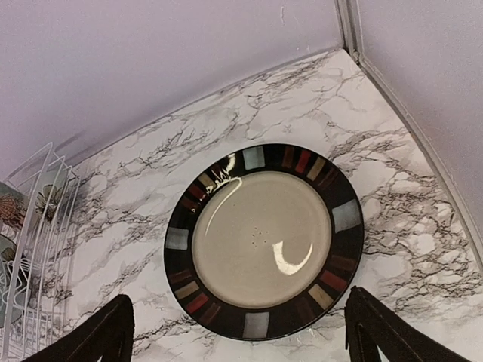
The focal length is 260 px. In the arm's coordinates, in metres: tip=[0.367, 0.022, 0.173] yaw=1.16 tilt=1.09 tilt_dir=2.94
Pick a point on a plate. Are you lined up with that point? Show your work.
Plate: at (264, 241)
Where the gripper would land, going straight down: (297, 320)
Gap right in the picture ≈ -0.031 m
Gap up in the picture ≈ 0.087 m
Picture right, in the arm's axes = (cos(yaw), sin(yaw)) = (cos(1.16), sin(1.16)) = (0.399, 0.917)
Picture up, in the arm's axes = (-sin(yaw), cos(yaw)) = (-0.917, 0.399)
Move = gap right * picture right + gap up * picture up = -0.031 * (0.399, 0.917) + 0.087 * (-0.917, 0.399) = (-0.092, 0.006) m
Goal = tip + move = (0.367, 0.022) + (-0.092, 0.006) = (0.275, 0.028) m
Length of the move = sqrt((-0.092)^2 + 0.006^2) = 0.092 m
Lined up (within 0.02 m)? 0.092 >= 0.02, so no
